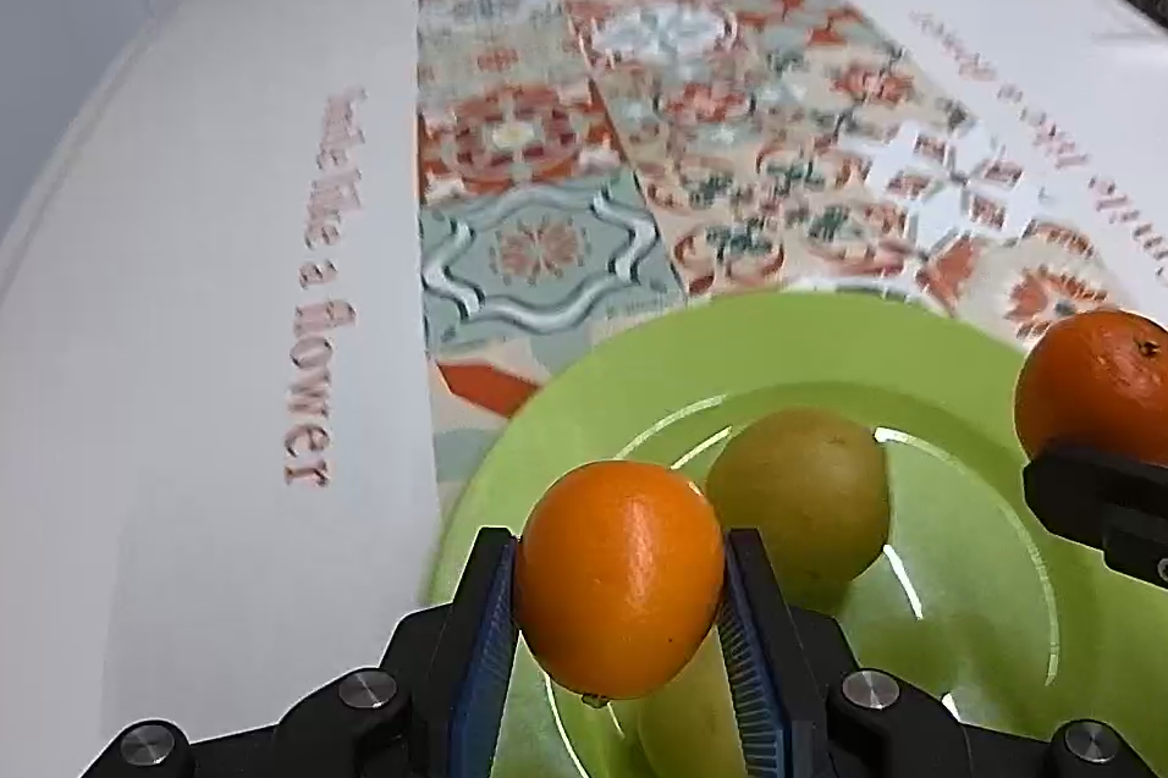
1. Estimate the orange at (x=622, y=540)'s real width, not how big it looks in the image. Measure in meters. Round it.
0.03 meters
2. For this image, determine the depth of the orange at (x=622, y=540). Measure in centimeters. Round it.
10 centimeters
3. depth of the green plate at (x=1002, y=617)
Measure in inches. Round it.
7 inches
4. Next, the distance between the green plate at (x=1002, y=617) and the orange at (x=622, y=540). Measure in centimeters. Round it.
15 centimeters
